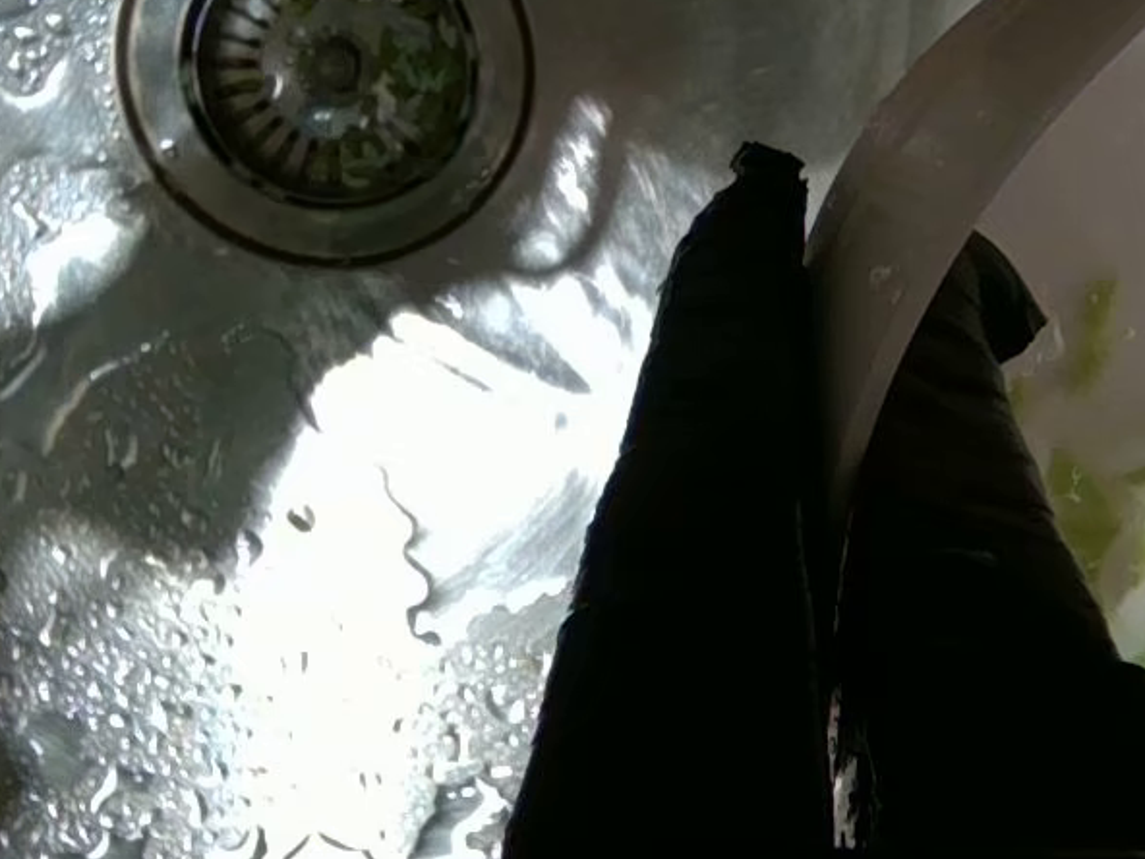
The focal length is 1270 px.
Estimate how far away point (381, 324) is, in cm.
38.7
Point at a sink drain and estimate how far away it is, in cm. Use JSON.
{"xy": [318, 31], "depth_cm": 36.6}
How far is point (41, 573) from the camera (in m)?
0.380
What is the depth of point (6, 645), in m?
0.383
